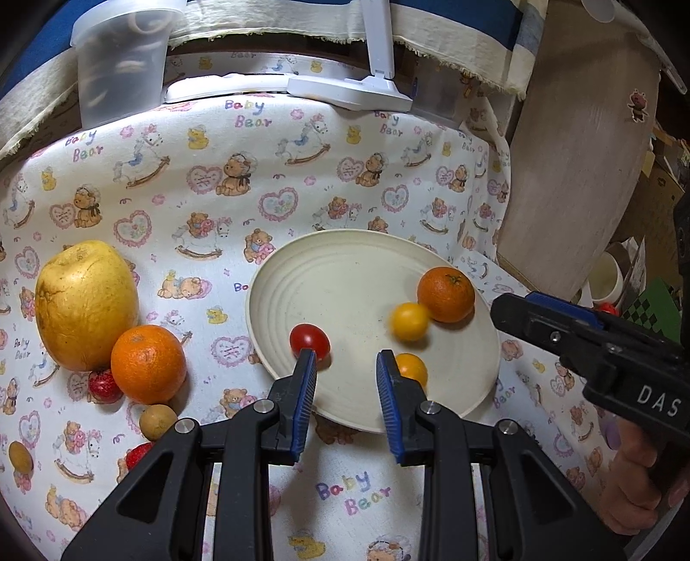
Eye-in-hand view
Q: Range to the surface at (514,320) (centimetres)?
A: 10.6 cm
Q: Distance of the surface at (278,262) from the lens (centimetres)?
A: 20.9 cm
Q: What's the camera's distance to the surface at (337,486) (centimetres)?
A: 11.5 cm
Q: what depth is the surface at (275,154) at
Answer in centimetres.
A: 18.9 cm
